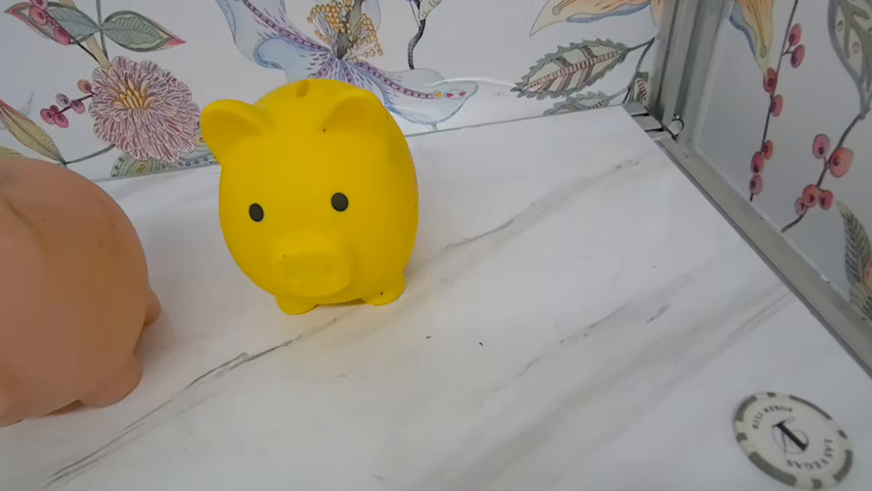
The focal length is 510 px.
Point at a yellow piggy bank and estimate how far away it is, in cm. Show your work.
Pixel: (318, 175)
Edges: (219, 218), (415, 177)
Apparent span = √((415 − 219)² + (218 − 177)²) = 200 px
Real span ≈ 9.0 cm
Depth = focal length × real span ÷ apparent span = 510 × 9.0 ÷ 200 = 22.9 cm
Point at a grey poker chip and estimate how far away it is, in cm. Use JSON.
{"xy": [795, 441], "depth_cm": 20.3}
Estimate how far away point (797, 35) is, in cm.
33.8
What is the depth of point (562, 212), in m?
0.33
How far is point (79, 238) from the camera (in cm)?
21.4
